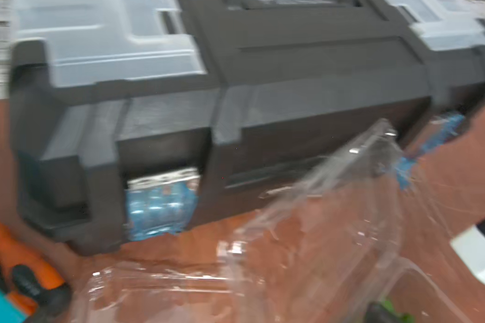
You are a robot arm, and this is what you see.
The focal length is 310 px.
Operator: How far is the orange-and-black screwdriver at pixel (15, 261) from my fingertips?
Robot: 22.1 cm
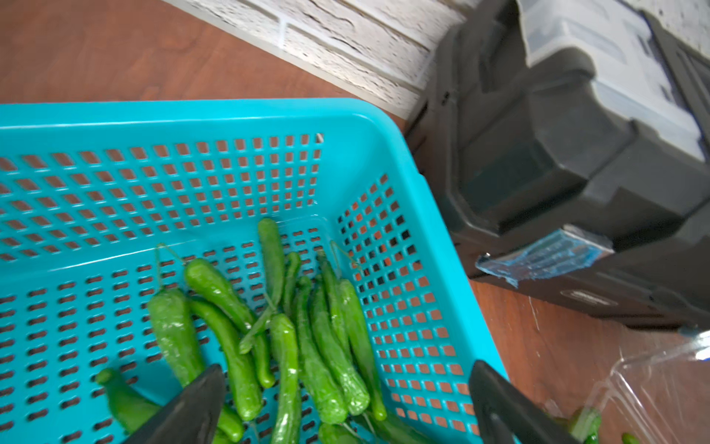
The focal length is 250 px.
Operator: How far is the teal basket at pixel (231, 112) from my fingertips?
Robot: 13.9 cm
